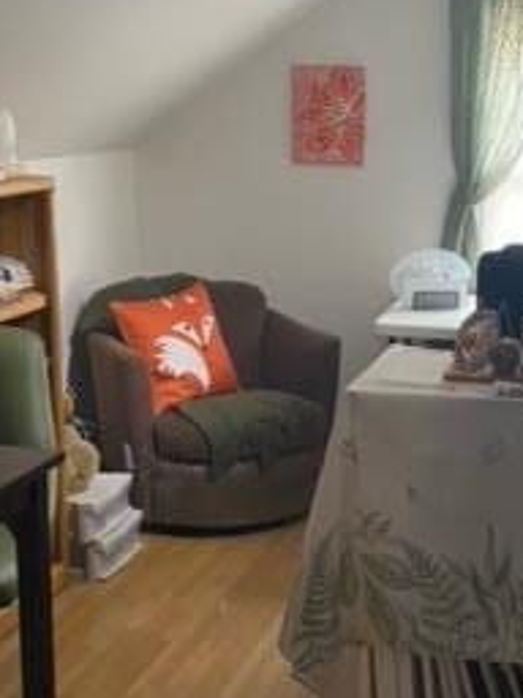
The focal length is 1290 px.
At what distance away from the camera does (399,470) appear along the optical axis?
8.76 ft

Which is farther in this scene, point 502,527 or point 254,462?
point 254,462

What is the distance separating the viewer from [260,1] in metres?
4.70

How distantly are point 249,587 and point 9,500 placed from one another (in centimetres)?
219

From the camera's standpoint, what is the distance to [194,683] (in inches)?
134

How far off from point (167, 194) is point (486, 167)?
1.36 meters

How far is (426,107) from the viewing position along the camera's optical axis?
5.22 metres

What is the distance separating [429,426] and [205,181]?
10.00ft

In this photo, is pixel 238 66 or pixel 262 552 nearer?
pixel 262 552

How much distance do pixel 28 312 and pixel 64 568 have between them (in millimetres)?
834

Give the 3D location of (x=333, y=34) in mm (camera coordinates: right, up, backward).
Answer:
(298, 1258, -5284)

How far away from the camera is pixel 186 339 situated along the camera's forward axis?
478cm

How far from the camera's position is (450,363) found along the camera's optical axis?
288 cm

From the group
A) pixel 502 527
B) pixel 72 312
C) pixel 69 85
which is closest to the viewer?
pixel 502 527

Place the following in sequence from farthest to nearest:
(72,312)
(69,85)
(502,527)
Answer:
(72,312) → (69,85) → (502,527)

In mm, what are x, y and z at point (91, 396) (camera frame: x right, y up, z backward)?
(-607, -177, -4755)

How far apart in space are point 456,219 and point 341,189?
1.64 feet

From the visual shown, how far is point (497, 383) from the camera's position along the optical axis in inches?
107

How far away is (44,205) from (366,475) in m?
1.64

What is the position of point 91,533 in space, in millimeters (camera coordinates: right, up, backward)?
(-531, -582, -4116)

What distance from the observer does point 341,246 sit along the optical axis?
5391 millimetres

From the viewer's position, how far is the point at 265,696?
3319 mm
